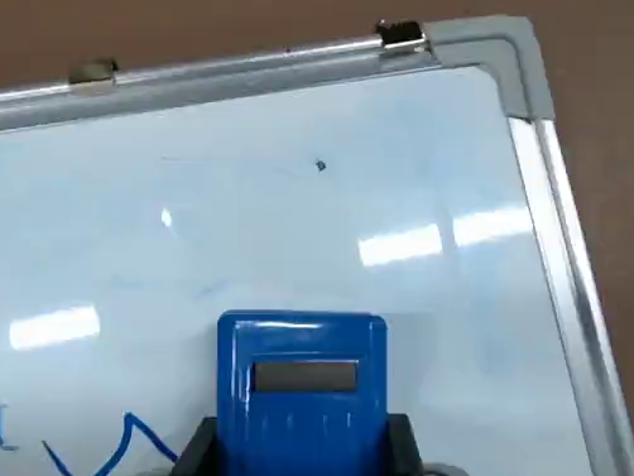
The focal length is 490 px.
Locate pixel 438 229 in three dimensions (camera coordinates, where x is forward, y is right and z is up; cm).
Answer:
(18.5, 4.6, 0.3)

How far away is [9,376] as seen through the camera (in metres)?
0.173

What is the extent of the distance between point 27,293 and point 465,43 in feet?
0.630

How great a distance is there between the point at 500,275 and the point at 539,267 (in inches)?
0.62

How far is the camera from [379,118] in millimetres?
193

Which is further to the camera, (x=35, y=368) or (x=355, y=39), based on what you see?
(x=355, y=39)

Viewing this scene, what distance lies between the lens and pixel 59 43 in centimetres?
20.7

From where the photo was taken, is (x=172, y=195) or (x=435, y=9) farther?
(x=435, y=9)

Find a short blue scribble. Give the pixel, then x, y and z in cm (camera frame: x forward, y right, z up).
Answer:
(113, 462), at (16.9, -7.1, -7.9)

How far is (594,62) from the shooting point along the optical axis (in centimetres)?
21.1

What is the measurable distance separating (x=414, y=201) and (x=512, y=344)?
6.5cm

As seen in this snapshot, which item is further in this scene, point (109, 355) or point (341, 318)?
point (109, 355)

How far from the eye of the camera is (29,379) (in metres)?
0.173

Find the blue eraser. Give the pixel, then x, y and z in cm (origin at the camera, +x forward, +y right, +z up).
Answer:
(299, 423), at (13.7, -0.5, -5.3)

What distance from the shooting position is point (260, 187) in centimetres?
18.7

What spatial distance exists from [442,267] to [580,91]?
10.3 centimetres

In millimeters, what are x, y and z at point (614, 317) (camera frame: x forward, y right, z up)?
(189, 119, -32)

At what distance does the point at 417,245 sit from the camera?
184 mm

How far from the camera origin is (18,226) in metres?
0.183
